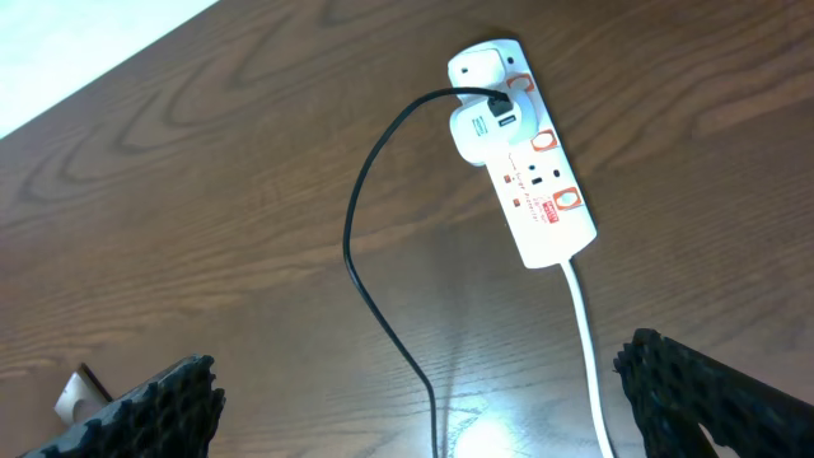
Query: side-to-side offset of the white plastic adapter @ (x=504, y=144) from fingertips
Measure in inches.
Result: Right by 3.1 inches
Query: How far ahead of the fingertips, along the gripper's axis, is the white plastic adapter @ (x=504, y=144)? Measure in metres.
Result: 0.260 metres
